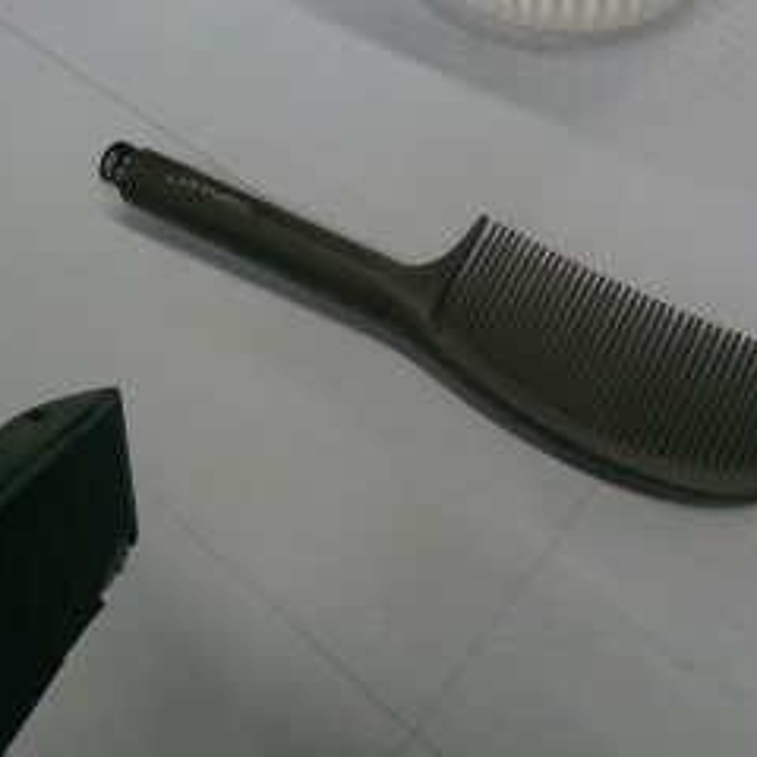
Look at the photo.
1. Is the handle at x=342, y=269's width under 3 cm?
Yes.
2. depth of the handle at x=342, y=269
19.5 cm.
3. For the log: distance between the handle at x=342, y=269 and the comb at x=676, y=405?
9.8 cm.
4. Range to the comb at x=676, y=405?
18.1 cm.
